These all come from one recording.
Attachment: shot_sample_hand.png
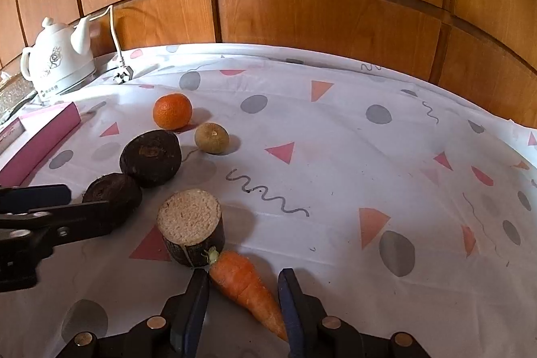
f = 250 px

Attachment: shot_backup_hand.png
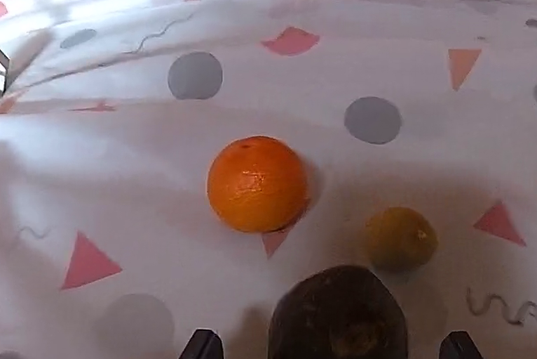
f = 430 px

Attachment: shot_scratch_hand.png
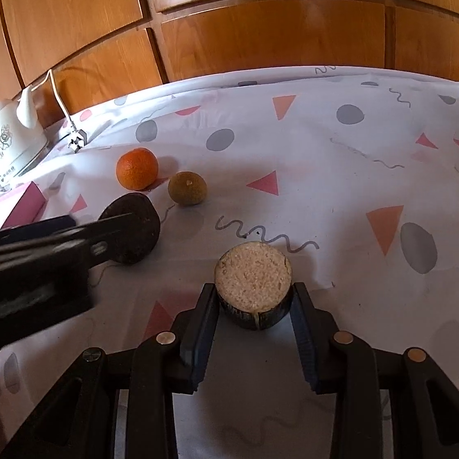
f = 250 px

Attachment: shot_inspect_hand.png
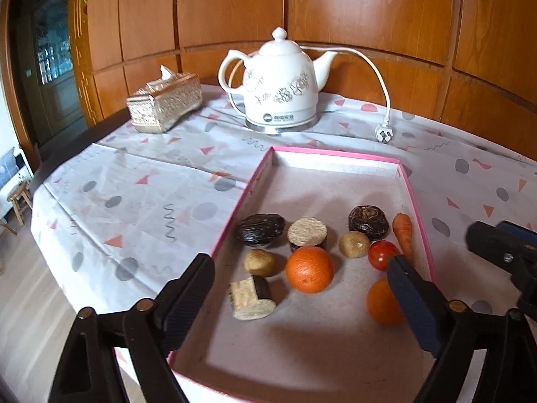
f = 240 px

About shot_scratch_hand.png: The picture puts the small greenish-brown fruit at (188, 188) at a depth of 176 millimetres.
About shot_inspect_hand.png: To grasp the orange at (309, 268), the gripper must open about 39 millimetres.
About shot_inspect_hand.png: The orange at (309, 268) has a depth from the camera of 171 millimetres.
